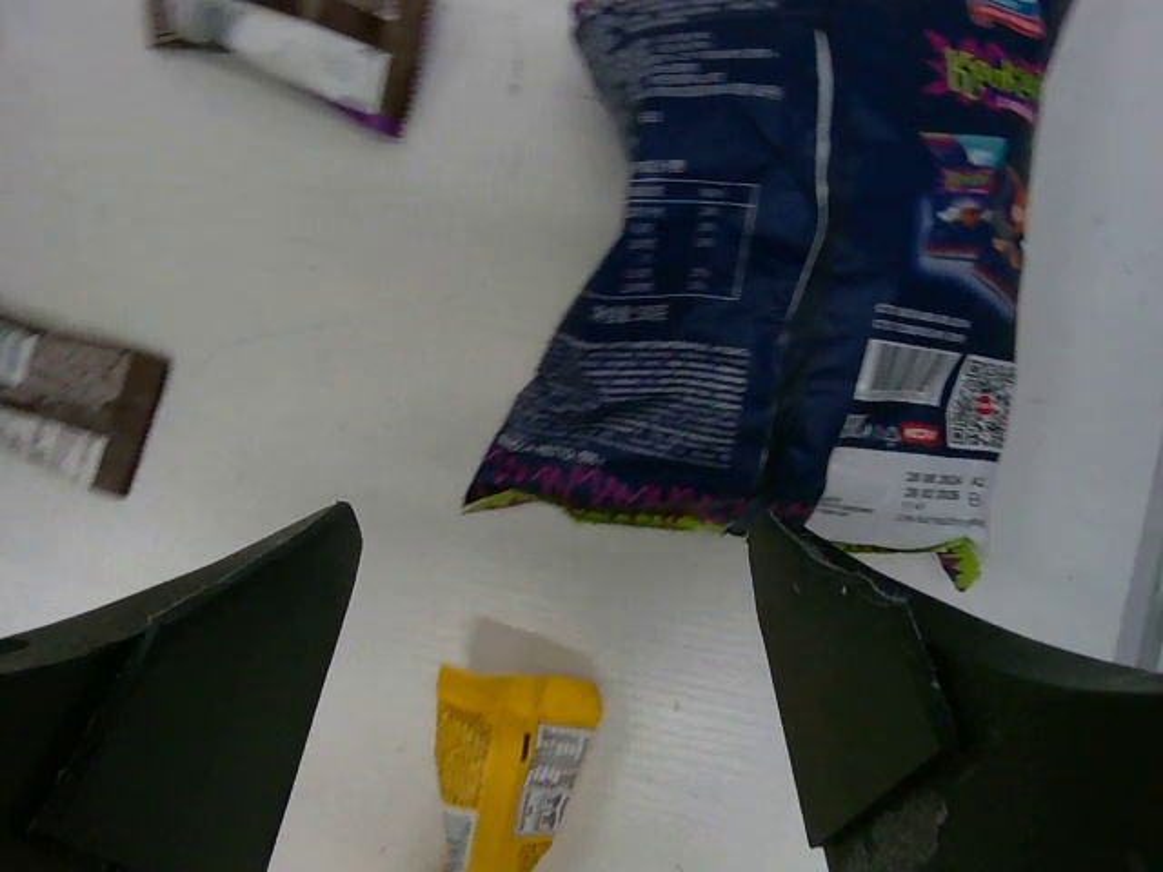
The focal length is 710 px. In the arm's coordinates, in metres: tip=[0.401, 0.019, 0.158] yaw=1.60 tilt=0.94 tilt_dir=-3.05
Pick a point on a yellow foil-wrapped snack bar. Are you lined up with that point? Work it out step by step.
Yellow foil-wrapped snack bar: pixel (515, 734)
Where the gripper would land if it went straight down: (583, 509)
Offset right in the image ≈ -0.026 m
Offset up in the image ≈ -0.083 m
Image right, in the arm's axes = (cos(yaw), sin(yaw)) = (cos(1.60), sin(1.60)) = (-0.029, 1.000)
Image up, in the arm's axes = (-sin(yaw), cos(yaw)) = (-1.000, -0.029)
Move = offset right × image right + offset up × image up = -0.026 × (-0.029, 1.000) + (-0.083) × (-1.000, -0.029) = (0.084, -0.024) m
New position = tip + move = (0.401, 0.019) + (0.084, -0.024) = (0.485, -0.005) m
Length of the move = √(0.084² + (-0.024)²) = 0.087 m
Lined up (within 0.02 m)? 0.087 ≥ 0.02, so no
